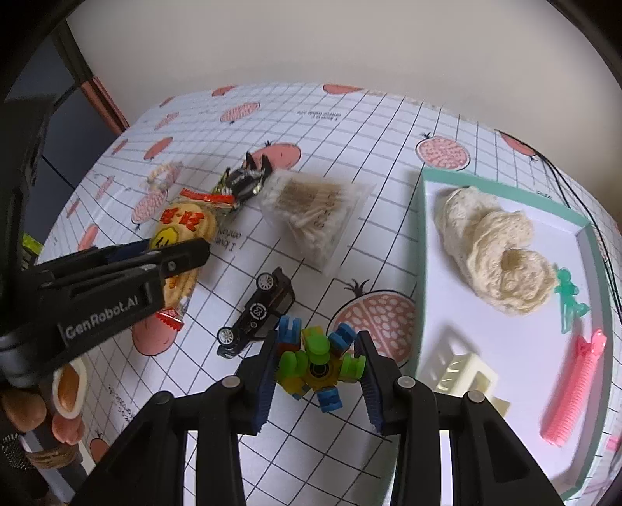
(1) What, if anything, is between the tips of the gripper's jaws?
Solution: A multicoloured toy with blue, green, yellow and red parts is between the jaw tips.
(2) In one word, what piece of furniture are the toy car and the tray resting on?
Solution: Table
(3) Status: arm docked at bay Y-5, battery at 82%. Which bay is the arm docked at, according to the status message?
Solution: The arm is docked at bay Y-5.
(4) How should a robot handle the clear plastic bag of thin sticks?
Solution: Grip it gently so the bag doesn't tear.
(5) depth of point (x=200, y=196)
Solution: 14.9 cm
